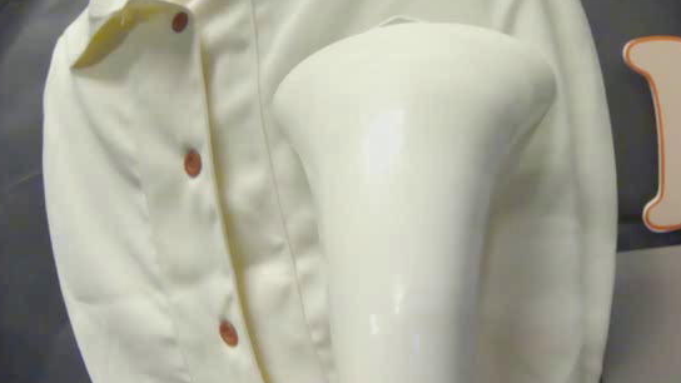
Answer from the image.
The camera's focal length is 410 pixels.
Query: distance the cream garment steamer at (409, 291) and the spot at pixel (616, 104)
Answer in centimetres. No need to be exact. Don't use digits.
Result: fifty-one centimetres
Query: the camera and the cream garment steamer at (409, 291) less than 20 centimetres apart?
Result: yep
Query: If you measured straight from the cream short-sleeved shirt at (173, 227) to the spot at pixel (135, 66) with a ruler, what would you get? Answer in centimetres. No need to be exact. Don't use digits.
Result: twelve centimetres
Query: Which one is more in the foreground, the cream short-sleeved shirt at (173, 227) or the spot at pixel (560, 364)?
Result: the spot at pixel (560, 364)
